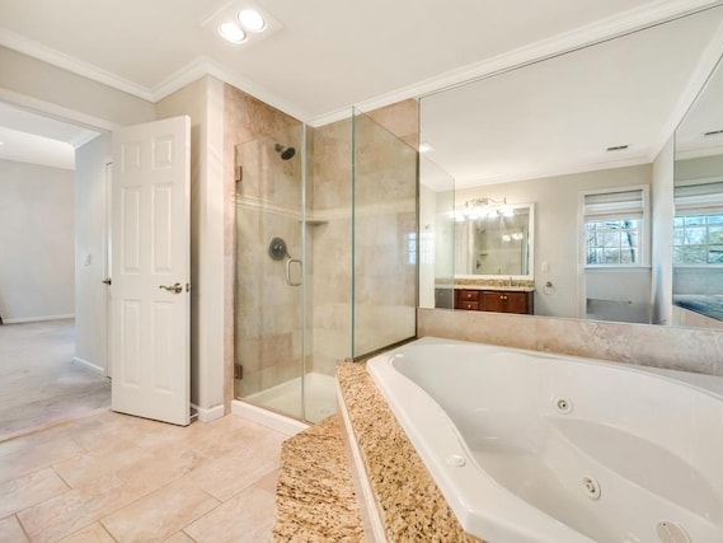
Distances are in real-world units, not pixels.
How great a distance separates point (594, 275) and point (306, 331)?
77.9 inches

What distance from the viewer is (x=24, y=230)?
19.1 feet

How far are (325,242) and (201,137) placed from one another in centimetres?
115

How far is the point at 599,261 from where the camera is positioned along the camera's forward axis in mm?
1747

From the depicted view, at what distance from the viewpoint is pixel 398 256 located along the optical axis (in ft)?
7.80

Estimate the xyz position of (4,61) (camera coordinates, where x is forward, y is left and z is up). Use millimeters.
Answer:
(2021, 2074, 1221)

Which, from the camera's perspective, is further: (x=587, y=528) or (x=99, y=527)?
(x=99, y=527)

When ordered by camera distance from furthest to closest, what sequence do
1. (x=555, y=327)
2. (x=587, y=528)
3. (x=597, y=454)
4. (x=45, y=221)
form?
(x=45, y=221) > (x=555, y=327) > (x=597, y=454) > (x=587, y=528)

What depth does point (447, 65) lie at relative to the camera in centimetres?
211

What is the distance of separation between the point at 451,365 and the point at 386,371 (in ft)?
1.68

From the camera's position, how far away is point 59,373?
326 cm

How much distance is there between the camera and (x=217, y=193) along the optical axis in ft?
7.69

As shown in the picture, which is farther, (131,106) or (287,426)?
(131,106)

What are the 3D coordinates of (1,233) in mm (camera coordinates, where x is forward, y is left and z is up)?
(5626, 5813, 617)

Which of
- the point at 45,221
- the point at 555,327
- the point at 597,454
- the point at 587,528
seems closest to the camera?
the point at 587,528

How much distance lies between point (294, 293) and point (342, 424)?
1357 millimetres

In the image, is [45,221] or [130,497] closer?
[130,497]

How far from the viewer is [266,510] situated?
56.1 inches

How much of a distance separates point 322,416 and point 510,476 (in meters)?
1.22

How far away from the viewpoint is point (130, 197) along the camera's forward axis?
2.41 meters

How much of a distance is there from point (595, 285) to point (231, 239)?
2333 mm

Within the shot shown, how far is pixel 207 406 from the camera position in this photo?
228 centimetres

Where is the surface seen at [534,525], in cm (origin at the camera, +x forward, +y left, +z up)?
(58, -31, -46)
